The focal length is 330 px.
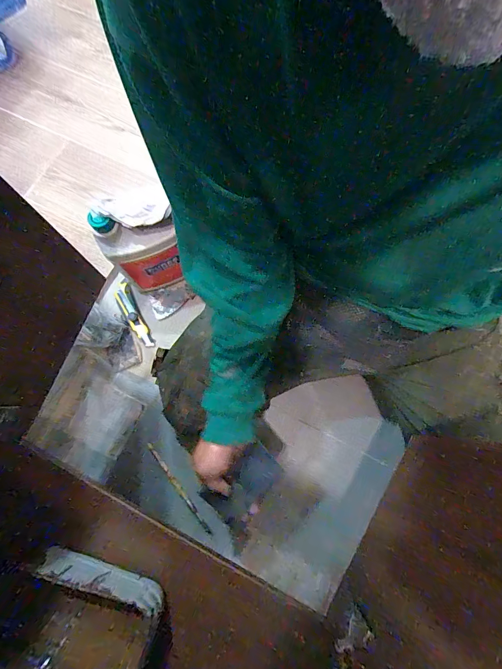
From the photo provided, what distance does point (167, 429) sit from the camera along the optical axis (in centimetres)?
69.9

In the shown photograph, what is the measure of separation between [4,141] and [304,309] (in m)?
1.010

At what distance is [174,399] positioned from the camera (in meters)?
0.597

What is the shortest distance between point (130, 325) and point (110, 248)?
0.211 meters

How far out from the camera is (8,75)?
93.7cm

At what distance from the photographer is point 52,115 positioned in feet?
3.107

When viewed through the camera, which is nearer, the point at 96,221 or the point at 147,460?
the point at 96,221

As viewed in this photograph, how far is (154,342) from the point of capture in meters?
0.740

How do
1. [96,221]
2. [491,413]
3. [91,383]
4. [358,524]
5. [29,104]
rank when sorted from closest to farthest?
[491,413], [96,221], [358,524], [91,383], [29,104]

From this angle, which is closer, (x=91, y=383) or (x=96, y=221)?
(x=96, y=221)

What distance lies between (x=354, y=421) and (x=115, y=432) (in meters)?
0.507

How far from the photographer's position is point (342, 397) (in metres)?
0.691

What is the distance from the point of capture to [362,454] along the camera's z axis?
0.672 metres

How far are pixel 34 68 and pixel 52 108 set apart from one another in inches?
5.99

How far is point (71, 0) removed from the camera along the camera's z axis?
4.300ft

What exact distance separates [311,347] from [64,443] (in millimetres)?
552

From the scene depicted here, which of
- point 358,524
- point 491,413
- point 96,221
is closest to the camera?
point 491,413

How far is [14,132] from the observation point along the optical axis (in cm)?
91.8

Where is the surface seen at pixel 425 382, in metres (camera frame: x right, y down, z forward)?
(0.253, 0.070, 0.474)

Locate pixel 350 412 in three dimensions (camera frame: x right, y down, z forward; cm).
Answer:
(21.0, 16.5, 68.9)

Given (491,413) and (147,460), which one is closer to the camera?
(491,413)

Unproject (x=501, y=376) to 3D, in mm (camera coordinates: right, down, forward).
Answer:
(344, 57, 449)

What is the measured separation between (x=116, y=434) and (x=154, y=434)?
0.082 meters
